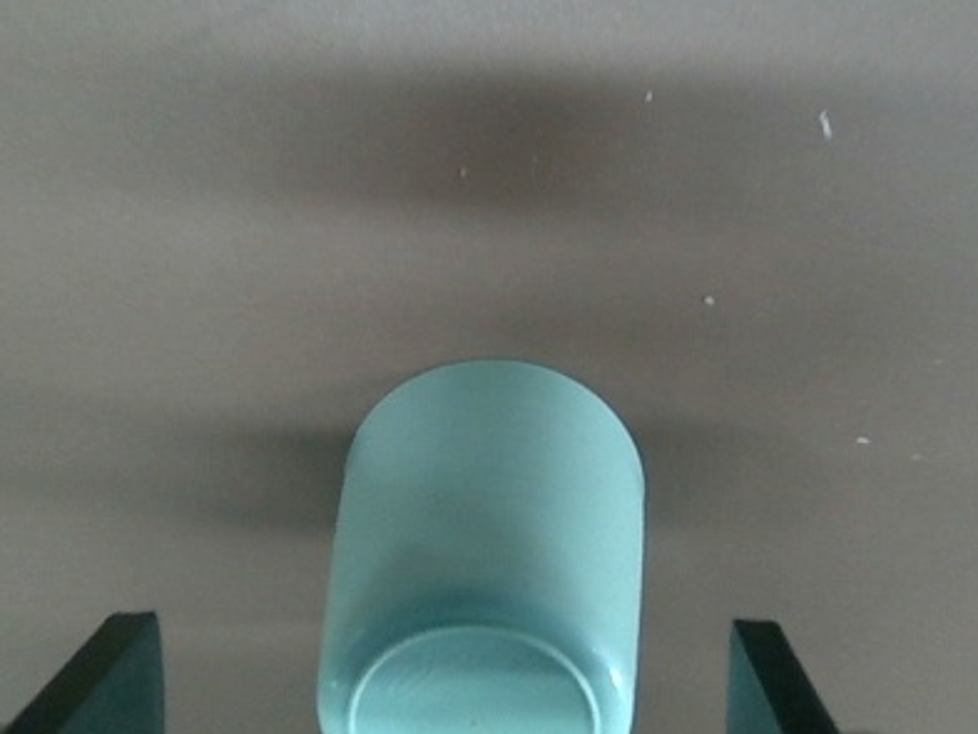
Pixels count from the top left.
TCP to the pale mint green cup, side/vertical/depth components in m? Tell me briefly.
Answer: Should be 0.005 m right, 0.010 m up and 0.010 m back.
